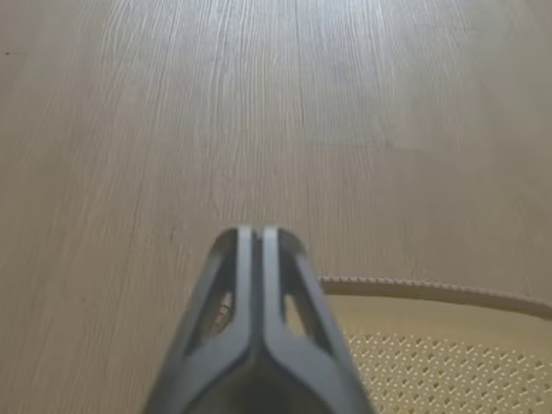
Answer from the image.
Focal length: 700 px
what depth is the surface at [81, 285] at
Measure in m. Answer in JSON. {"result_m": 0.660}
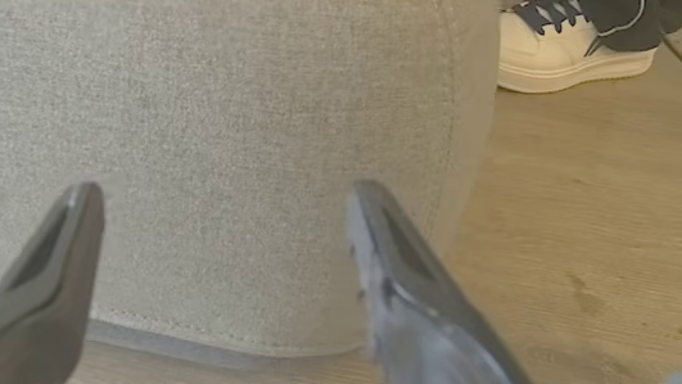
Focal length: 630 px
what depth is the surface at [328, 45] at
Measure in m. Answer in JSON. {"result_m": 0.247}
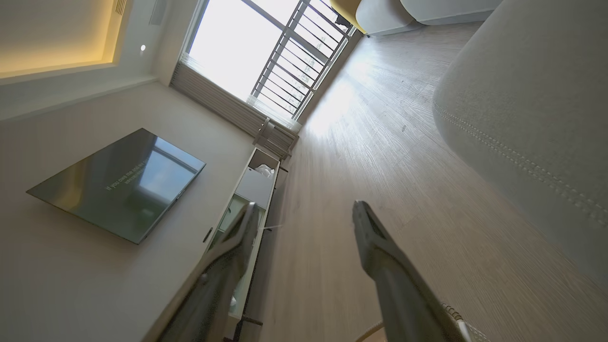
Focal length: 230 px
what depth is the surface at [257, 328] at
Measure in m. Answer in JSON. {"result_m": 1.417}
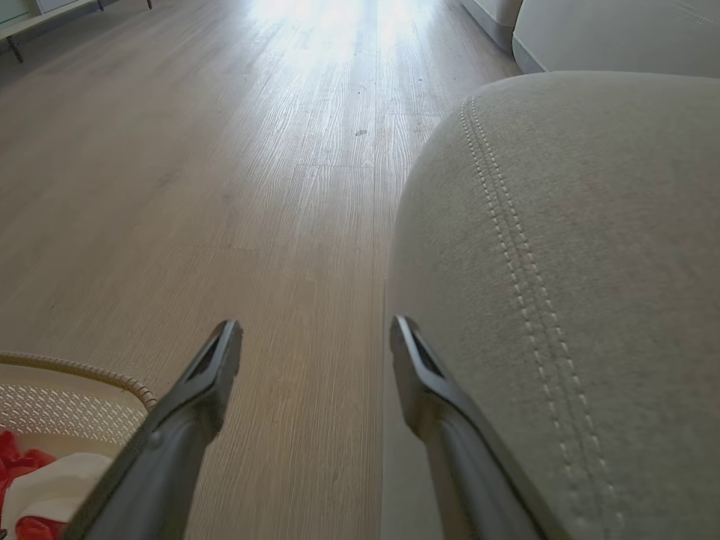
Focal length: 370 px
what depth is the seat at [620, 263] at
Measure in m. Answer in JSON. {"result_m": 0.155}
